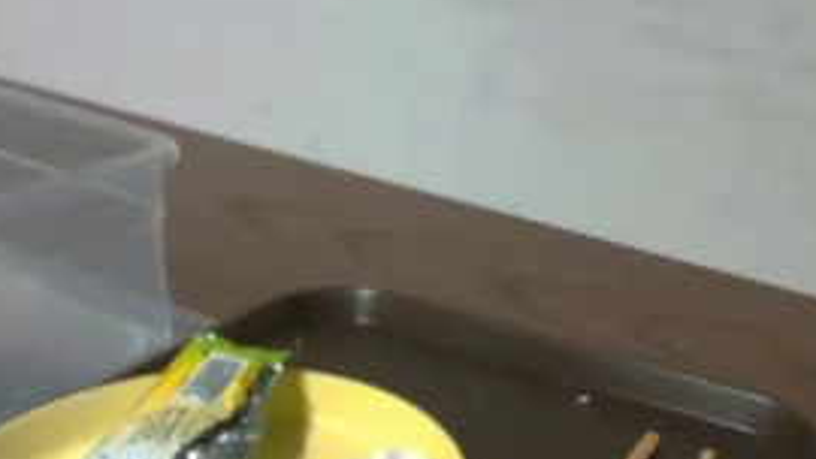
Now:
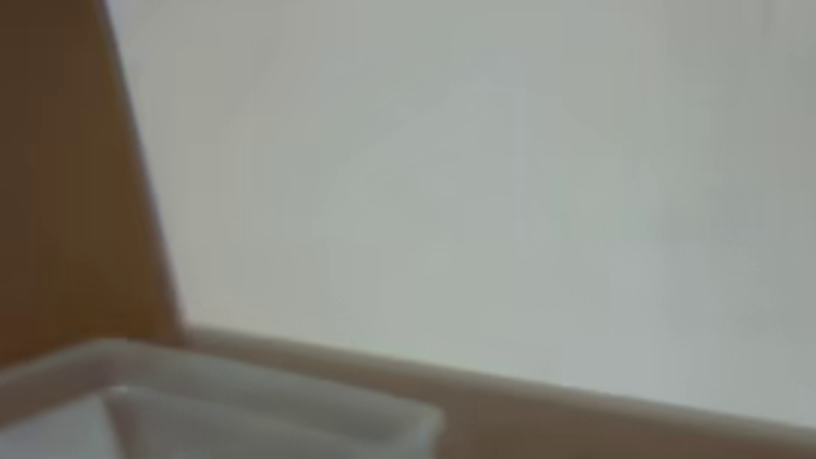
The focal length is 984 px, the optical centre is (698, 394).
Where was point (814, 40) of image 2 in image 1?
out of view
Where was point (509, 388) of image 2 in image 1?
[272, 159]
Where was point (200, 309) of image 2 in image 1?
out of view
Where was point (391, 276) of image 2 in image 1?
[136, 10]
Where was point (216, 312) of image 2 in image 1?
out of view
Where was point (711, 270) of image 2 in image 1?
[514, 48]
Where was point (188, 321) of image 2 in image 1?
out of view
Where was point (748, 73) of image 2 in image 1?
out of view
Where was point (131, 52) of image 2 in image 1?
out of view
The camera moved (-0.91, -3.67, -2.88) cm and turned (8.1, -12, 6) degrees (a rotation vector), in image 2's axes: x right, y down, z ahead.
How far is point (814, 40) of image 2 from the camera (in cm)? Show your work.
Same point in image 1: out of view, so can't triangulate
Depth ≈ 59.9 cm
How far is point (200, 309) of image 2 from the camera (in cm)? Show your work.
Same point in image 1: out of view, so can't triangulate
Depth ≈ 102.6 cm
